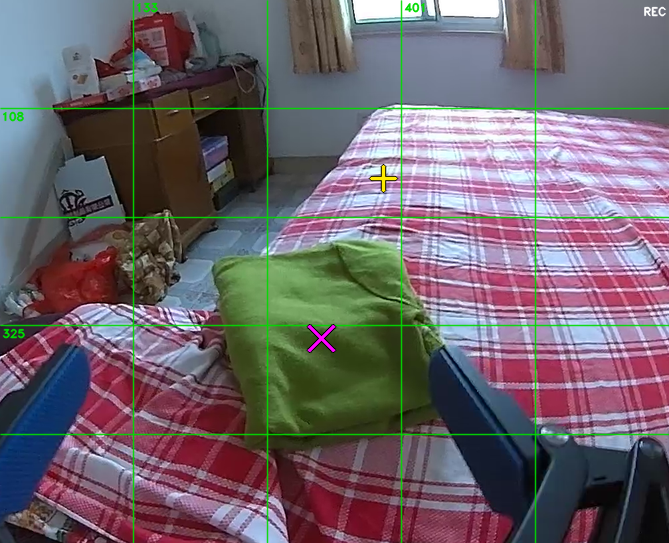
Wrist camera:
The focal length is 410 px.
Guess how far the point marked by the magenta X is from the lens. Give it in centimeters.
37.1
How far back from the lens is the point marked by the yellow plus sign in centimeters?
81.6
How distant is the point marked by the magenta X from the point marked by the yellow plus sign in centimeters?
52.2
